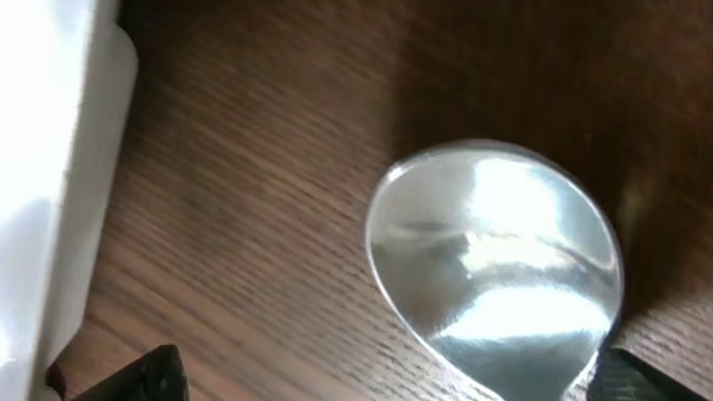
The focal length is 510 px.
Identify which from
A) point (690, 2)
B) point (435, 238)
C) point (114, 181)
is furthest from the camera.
point (114, 181)

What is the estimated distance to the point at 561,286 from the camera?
91 millimetres

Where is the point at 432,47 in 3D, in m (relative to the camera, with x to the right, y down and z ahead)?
(0.013, -0.027, 0.087)

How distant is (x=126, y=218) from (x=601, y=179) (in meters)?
0.10

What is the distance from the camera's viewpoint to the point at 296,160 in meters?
0.10

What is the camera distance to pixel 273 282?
0.12 meters

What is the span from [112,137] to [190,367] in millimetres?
61

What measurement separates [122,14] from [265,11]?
0.03m

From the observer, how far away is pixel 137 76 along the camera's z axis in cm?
10.5

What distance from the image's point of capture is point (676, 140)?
0.269 feet

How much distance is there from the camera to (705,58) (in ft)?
0.25

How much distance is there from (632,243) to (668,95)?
27mm

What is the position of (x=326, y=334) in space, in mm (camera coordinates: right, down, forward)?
(-7, 31, 116)

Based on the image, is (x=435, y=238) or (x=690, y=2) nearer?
(x=690, y=2)

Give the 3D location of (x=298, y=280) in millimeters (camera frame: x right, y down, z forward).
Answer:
(-13, 18, 113)

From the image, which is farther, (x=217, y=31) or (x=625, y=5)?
(x=217, y=31)

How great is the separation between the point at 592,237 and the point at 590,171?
0.039 ft

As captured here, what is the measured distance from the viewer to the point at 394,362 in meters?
0.11

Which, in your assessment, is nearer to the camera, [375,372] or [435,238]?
[435,238]

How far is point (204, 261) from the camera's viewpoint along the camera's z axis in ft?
0.39

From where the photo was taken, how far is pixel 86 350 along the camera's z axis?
139mm

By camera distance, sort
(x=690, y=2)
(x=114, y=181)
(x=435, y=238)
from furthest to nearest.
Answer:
1. (x=114, y=181)
2. (x=435, y=238)
3. (x=690, y=2)

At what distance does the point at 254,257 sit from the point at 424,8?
63mm
